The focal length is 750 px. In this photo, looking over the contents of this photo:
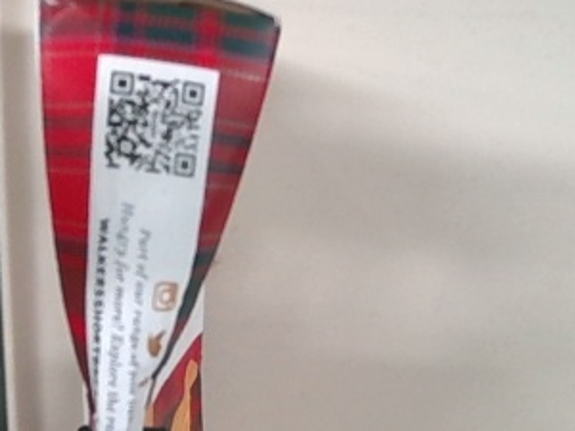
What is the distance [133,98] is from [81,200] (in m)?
0.02

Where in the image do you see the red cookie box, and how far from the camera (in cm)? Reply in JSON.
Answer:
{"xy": [150, 232], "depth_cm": 12.1}

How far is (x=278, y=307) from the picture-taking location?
254 millimetres

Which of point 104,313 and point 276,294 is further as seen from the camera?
point 276,294

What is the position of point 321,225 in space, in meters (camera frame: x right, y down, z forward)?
(0.010, 0.003, 0.249)

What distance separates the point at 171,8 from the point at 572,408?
8.94 inches

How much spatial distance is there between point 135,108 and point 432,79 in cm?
14.5

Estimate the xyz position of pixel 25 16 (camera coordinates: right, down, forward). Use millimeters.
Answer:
(-79, -60, 216)

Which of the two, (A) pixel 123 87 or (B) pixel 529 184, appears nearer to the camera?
(A) pixel 123 87

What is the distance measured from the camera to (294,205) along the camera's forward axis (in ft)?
0.81

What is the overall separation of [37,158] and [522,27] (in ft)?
0.52

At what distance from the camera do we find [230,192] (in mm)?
128

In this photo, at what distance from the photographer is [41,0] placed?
4.65 inches

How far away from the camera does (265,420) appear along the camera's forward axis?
26.3 centimetres

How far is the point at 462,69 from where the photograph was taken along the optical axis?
0.24m

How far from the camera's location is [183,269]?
0.405 ft

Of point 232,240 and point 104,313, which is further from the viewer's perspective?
point 232,240

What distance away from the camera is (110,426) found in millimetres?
121
